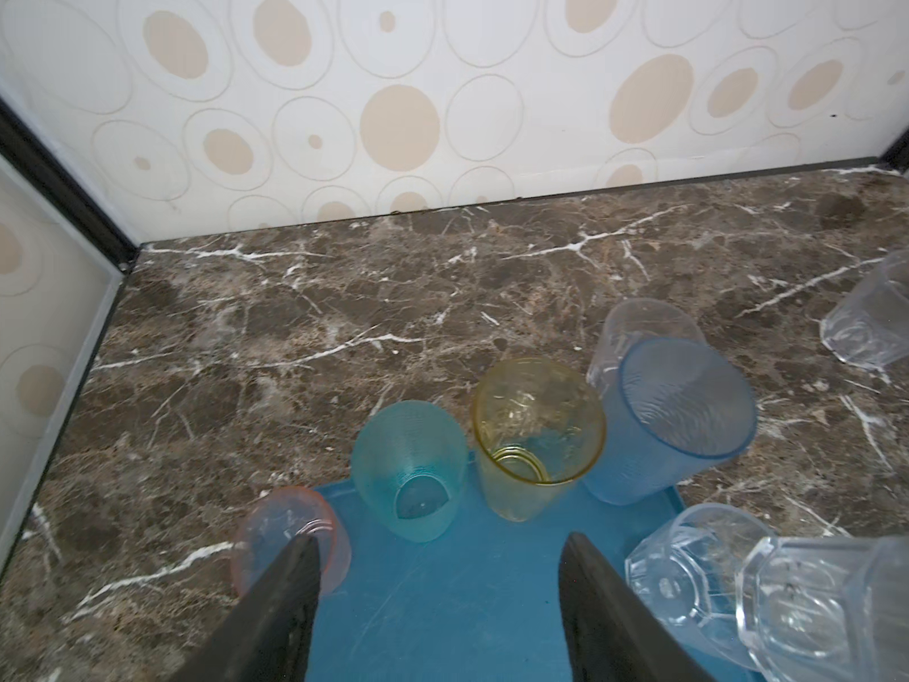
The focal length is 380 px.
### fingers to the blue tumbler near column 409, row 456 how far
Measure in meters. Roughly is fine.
0.24 metres

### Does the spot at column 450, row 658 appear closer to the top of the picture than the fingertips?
No

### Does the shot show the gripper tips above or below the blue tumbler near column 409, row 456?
Below

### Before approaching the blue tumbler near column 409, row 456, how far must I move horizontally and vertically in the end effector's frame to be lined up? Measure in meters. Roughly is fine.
Left by 0.02 metres, down by 0.14 metres

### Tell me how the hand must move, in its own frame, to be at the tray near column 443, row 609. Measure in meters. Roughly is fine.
Right by 0.01 metres, down by 0.23 metres, forward by 0.12 metres

